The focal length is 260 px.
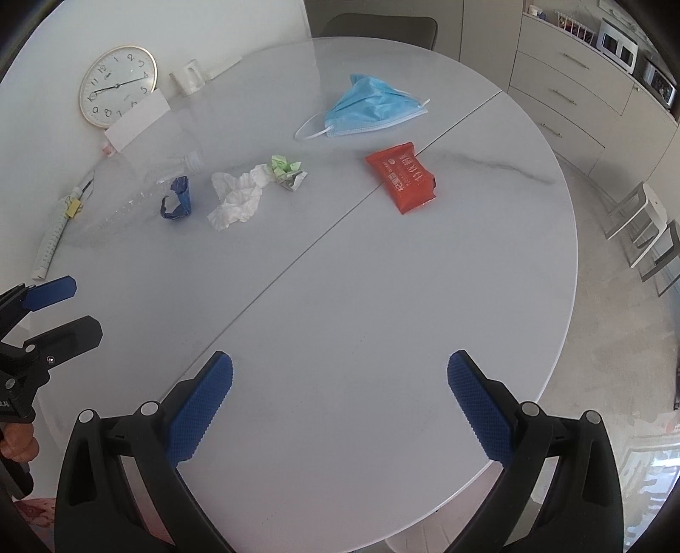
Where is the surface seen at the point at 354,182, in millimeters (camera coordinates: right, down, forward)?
(17, -105, 267)

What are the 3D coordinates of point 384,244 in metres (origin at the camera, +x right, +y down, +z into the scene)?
(0.041, -0.032, 0.231)

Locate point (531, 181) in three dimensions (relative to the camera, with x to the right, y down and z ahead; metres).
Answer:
(0.242, -0.125, 0.245)

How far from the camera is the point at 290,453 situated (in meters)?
0.168

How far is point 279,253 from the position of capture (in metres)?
0.242

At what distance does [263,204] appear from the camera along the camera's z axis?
0.272 meters

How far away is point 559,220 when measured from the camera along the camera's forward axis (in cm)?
21.8

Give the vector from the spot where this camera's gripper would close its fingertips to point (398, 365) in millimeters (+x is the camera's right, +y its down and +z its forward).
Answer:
(45, 28, 58)

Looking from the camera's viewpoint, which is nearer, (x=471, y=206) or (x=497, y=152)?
(x=471, y=206)

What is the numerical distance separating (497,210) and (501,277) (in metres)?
0.079

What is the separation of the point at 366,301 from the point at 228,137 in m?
0.350

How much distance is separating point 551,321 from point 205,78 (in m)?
0.937

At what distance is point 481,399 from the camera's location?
7.4 centimetres

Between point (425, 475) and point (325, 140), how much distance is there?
374mm

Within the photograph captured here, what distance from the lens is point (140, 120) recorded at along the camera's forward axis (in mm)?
453

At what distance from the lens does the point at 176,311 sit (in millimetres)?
232

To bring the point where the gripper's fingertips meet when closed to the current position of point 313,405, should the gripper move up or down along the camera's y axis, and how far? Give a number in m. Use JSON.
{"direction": "down", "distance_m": 0.058}

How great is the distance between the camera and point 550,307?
18.4 cm

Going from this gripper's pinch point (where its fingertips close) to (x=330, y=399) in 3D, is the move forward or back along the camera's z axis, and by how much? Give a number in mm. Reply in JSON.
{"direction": "forward", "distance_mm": 54}

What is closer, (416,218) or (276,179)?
(416,218)

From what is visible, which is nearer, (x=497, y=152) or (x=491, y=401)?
(x=491, y=401)

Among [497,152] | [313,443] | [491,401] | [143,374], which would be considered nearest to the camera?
[491,401]

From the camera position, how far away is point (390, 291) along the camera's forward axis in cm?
21.2

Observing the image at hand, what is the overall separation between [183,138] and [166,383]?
44.1 centimetres

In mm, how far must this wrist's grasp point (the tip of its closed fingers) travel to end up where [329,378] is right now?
72

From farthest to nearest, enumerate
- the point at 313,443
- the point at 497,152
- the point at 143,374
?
the point at 497,152
the point at 143,374
the point at 313,443

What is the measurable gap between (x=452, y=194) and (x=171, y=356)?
0.330 meters
